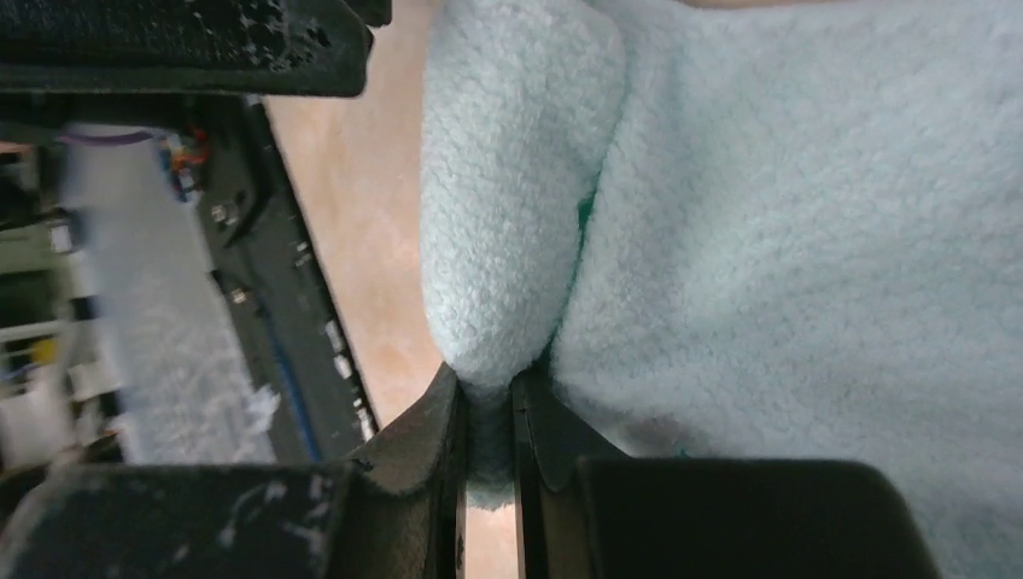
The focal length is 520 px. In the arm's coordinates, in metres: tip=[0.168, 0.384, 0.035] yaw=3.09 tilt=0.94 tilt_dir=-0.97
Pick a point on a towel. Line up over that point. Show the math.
Towel: at (723, 180)
Spot straight below the gripper: (521, 356)
Offset right in the image ≈ 0.057 m
Offset up in the image ≈ 0.051 m
Image right, in the arm's axes = (cos(yaw), sin(yaw)) = (cos(3.09), sin(3.09)) = (-0.999, 0.052)
Image up, in the arm's axes = (-sin(yaw), cos(yaw)) = (-0.052, -0.999)
Move = offset right × image right + offset up × image up = 0.057 × (-0.999, 0.052) + 0.051 × (-0.052, -0.999) = (-0.060, -0.048) m
New position = tip + move = (0.168, 0.384) + (-0.060, -0.048) = (0.108, 0.336) m
Length of the move = √((-0.060)² + (-0.048)²) = 0.077 m
Lined up already (within 0.02 m)? 0.077 ≥ 0.02, so no
